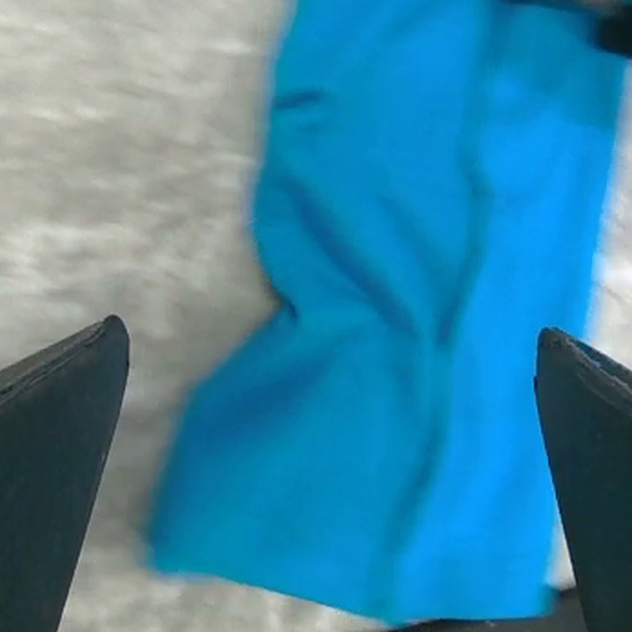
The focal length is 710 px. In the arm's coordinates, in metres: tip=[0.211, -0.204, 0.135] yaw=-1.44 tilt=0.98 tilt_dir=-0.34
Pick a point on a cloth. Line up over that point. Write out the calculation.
Cloth: pixel (356, 469)
Going straight down, the gripper lands at: (149, 290)
Gap right in the picture ≈ 0.085 m
Gap up in the picture ≈ -0.079 m
Picture right, in the arm's axes = (cos(yaw), sin(yaw)) = (cos(-1.44), sin(-1.44)) = (0.130, -0.991)
Picture up, in the arm's axes = (-sin(yaw), cos(yaw)) = (0.991, 0.130)
Move = gap right × picture right + gap up × picture up = 0.085 × (0.130, -0.991) + (-0.079) × (0.991, 0.130) = (-0.067, -0.095) m
Goal = tip + move = (0.211, -0.204) + (-0.067, -0.095) = (0.144, -0.299) m
Distance to move = √((-0.067)² + (-0.095)²) = 0.116 m
Lined up before the move (within 0.02 m)? 0.116 ≥ 0.02, so no
